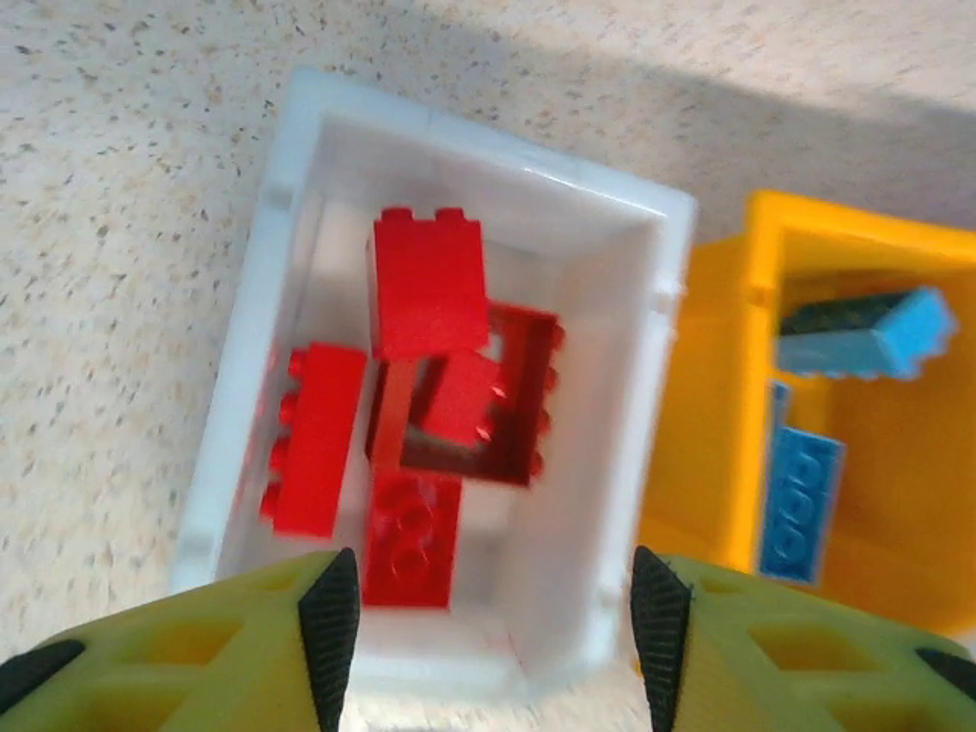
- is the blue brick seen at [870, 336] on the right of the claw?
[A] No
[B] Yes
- [B] Yes
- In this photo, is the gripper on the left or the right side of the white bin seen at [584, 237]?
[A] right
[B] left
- [B] left
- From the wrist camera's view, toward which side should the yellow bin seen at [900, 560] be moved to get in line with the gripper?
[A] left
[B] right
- [A] left
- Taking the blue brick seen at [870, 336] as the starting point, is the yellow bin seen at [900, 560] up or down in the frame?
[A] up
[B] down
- [B] down
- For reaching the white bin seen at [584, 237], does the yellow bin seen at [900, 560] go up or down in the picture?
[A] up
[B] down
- [A] up
